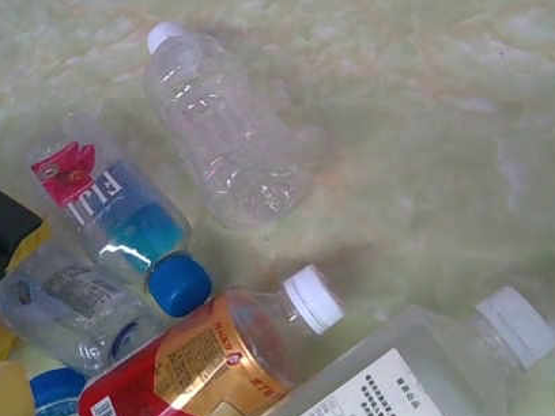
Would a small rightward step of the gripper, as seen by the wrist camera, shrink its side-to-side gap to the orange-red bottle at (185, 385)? no
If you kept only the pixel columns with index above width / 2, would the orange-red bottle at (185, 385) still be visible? no
